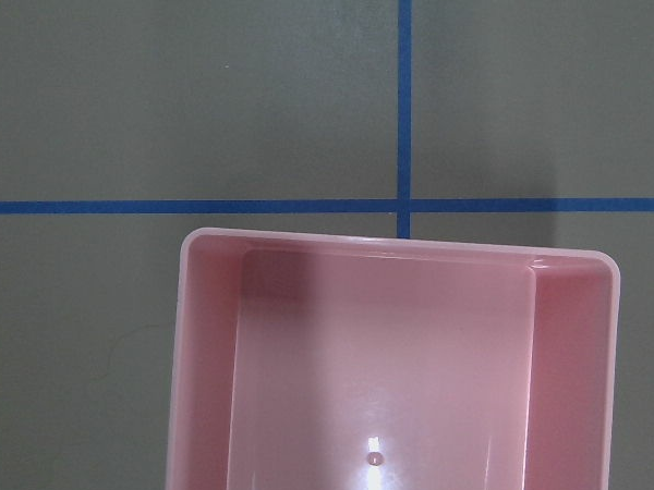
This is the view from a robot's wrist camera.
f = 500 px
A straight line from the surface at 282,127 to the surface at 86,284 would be 20 cm long.
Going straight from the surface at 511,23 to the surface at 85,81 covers 34 cm.
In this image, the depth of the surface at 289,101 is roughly 39 cm.
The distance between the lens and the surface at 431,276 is 38 cm.
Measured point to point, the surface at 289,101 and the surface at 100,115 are 15 cm apart.
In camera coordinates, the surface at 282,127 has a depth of 39 cm.
